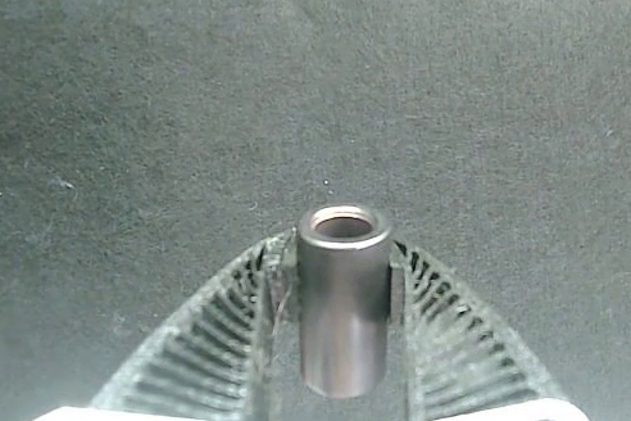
Question: need width of the dark sleeve seen at 344,309
Give it in m.
Answer: Approximately 0.020 m

Question: The dark sleeve seen at 344,309 — depth? Give it in m.
Answer: Approximately 0.121 m

Question: Give me the longest visible dimension of the dark sleeve seen at 344,309. Give it in m.
Answer: Approximately 0.042 m

